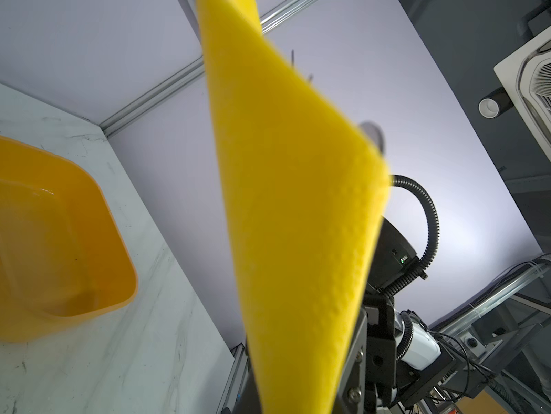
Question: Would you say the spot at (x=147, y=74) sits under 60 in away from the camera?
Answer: yes

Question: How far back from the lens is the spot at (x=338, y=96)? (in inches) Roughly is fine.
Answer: approximately 28 in

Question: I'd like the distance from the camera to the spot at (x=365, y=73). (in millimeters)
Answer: approximately 692 mm

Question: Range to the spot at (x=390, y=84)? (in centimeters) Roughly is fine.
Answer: approximately 69 cm

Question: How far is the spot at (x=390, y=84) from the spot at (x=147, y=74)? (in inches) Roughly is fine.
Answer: approximately 28 in

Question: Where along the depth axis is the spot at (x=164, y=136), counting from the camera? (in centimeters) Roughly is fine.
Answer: approximately 73 cm

